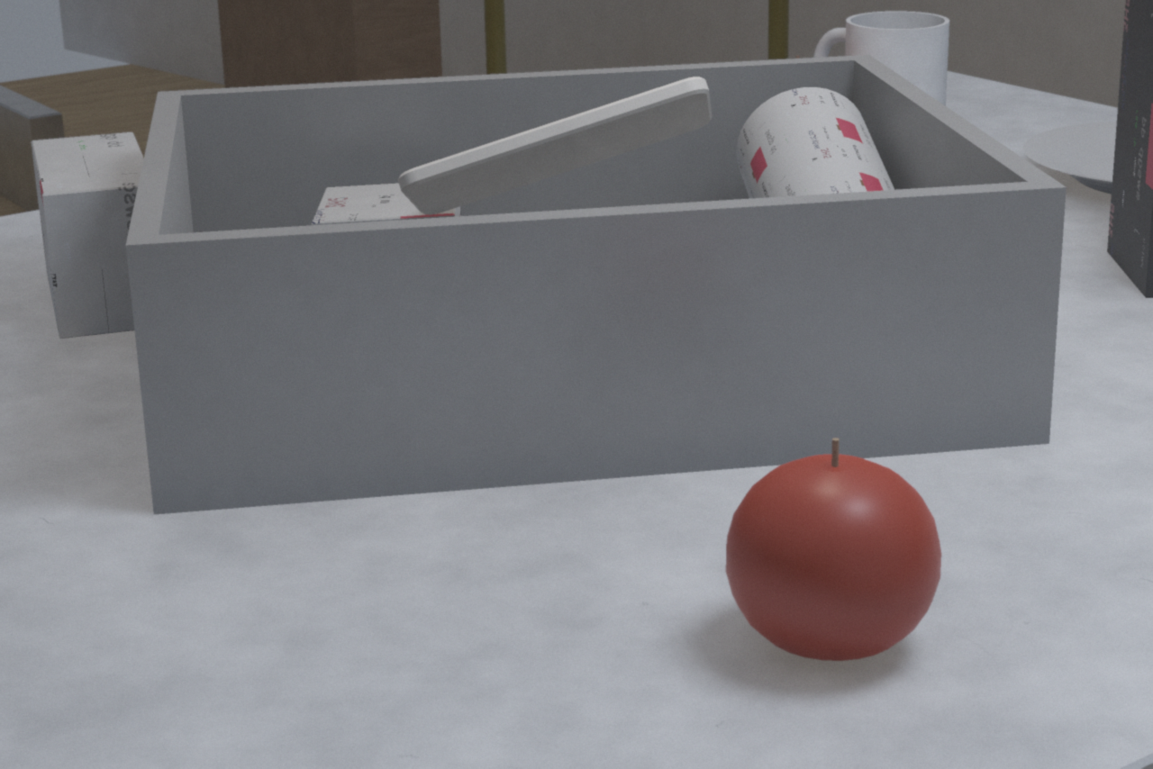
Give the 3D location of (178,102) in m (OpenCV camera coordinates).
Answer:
(-0.212, -0.150, 1.071)

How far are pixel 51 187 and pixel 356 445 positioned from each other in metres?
0.302

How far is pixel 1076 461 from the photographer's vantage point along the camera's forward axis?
89.4 centimetres

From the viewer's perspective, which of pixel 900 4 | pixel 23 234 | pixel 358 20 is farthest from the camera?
pixel 900 4

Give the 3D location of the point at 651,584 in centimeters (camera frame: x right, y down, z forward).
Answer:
(2.9, 7.8, 78.7)

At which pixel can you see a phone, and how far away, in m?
(558, 147), 0.932 m

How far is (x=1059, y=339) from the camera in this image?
1046 mm

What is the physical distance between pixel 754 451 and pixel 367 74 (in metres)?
2.729

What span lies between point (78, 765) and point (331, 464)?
8.84 inches

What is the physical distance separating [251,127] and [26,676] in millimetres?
445

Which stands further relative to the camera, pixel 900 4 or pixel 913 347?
pixel 900 4

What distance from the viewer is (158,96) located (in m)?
1.085

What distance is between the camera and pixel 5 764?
2.203 feet

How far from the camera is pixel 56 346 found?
107.0cm

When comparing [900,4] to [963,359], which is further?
[900,4]

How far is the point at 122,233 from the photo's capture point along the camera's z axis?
1.071 metres

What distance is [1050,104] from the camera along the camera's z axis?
1.558 meters

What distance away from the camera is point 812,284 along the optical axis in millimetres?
870
